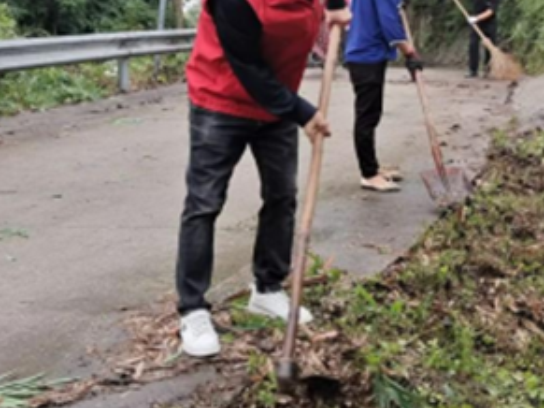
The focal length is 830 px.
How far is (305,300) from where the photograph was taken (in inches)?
160

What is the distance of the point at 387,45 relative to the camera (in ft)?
19.6

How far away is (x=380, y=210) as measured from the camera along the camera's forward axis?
5.66m

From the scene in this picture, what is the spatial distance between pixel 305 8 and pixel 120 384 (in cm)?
168

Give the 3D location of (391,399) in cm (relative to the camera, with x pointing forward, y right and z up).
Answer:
(301, 43, -69)

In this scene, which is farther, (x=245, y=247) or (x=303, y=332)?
(x=245, y=247)

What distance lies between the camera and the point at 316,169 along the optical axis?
11.8 feet

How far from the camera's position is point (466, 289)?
4.17 meters

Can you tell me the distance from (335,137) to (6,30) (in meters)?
6.09

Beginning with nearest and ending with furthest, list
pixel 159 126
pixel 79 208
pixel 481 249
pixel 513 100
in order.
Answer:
pixel 481 249, pixel 79 208, pixel 159 126, pixel 513 100

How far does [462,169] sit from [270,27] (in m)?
3.43

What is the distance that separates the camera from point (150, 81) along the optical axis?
12.2 metres

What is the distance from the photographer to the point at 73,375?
345 centimetres

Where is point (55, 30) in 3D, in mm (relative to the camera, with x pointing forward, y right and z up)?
(16600, -4275, 3434)

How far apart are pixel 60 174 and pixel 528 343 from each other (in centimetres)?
426

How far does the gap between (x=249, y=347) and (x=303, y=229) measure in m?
0.56

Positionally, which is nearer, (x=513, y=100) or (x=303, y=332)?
(x=303, y=332)

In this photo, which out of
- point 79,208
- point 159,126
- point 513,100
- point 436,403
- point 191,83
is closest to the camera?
point 436,403

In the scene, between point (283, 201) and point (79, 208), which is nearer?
point (283, 201)

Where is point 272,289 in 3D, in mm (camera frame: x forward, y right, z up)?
(3957, 5, -394)

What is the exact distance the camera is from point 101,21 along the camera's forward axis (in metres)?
17.2

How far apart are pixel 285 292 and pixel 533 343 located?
1.17 meters

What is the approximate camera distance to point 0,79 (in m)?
9.96
